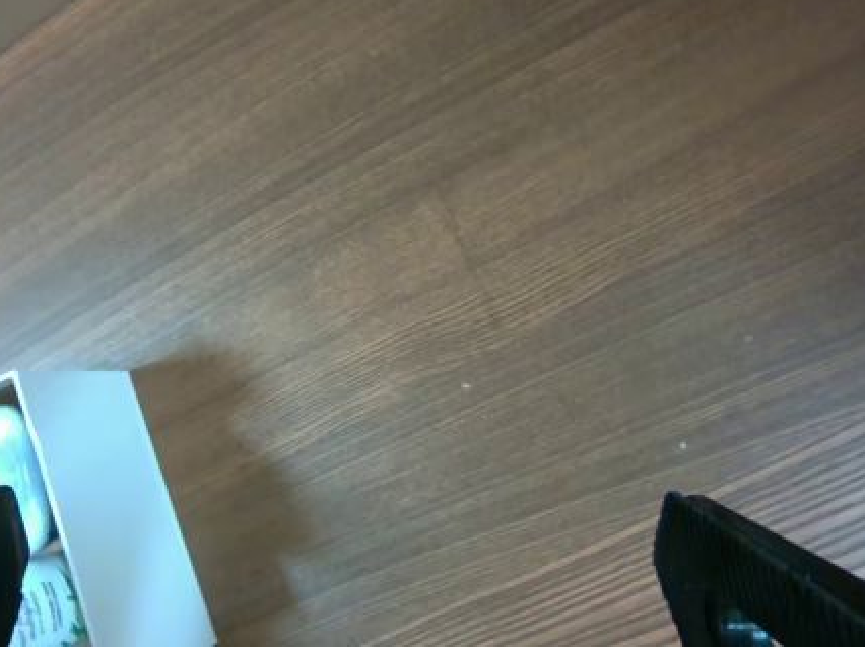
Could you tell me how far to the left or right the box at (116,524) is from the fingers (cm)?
13.8 cm left
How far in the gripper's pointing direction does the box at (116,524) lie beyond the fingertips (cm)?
around 20.9 cm
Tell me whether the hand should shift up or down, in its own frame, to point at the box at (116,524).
down
